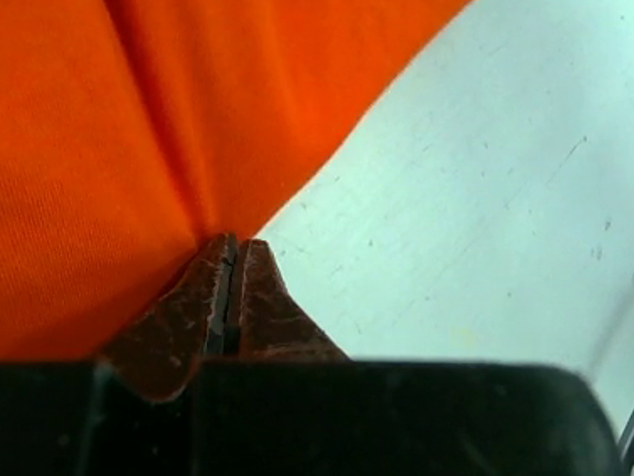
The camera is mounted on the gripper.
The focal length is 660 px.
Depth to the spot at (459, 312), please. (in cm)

23.3 centimeters

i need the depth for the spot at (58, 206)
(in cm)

11.4 centimeters

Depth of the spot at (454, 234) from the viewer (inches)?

8.9 inches

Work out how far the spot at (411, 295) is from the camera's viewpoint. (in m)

0.211 meters

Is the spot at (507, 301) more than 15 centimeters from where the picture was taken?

yep

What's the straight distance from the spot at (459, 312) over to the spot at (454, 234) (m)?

0.027 meters

